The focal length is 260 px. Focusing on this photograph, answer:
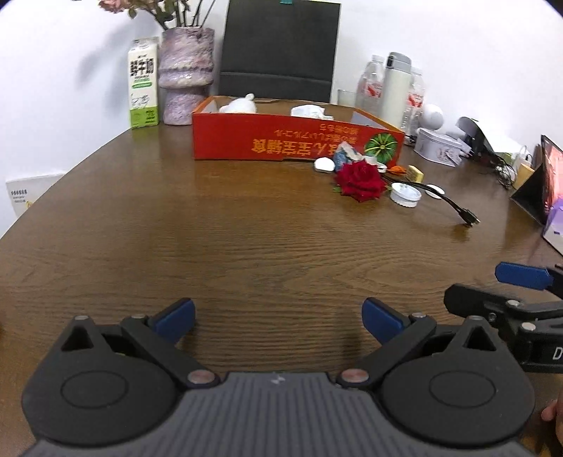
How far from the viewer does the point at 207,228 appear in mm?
230

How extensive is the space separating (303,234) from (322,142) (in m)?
0.190

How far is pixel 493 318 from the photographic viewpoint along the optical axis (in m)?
0.100

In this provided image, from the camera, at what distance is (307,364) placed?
0.135 m

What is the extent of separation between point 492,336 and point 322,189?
26.6 centimetres

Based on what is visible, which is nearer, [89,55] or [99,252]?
[99,252]

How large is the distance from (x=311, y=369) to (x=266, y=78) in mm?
565

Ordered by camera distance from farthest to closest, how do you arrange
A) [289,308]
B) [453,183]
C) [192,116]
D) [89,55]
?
[89,55], [453,183], [192,116], [289,308]

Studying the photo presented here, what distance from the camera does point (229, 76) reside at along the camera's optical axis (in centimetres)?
49.5

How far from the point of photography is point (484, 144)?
0.653 metres

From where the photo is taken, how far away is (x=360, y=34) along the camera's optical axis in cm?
52.7

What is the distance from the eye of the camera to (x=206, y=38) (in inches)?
17.51

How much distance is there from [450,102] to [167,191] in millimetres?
849

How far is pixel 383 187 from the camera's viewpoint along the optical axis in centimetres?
30.3

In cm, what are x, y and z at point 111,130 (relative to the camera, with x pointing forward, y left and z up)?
(62.3, 50.3, 31.3)

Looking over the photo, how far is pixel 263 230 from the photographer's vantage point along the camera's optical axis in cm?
23.5

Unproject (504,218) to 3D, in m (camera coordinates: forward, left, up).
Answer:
(0.331, -0.388, 0.029)

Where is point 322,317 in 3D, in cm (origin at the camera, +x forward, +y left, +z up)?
(16.3, -2.8, -5.3)

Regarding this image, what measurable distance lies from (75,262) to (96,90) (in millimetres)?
683

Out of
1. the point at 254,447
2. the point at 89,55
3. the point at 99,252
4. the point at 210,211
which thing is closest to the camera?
the point at 254,447

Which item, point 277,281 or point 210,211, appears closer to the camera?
point 277,281

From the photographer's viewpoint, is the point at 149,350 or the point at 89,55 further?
the point at 89,55

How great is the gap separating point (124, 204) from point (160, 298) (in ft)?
0.488
